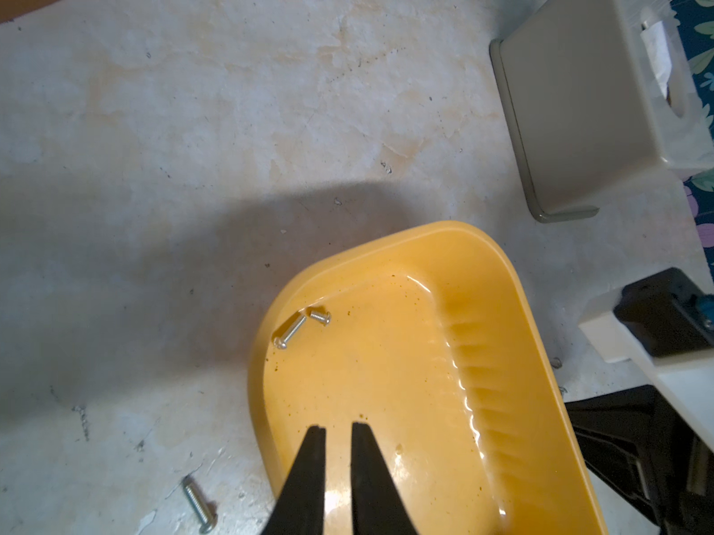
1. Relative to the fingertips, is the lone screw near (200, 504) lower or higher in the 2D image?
Lower.
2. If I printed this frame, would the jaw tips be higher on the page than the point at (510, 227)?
No.
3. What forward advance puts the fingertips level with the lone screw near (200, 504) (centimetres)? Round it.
2 centimetres.
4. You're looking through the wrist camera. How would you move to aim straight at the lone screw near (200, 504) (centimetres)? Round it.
7 centimetres left, then 8 centimetres down.
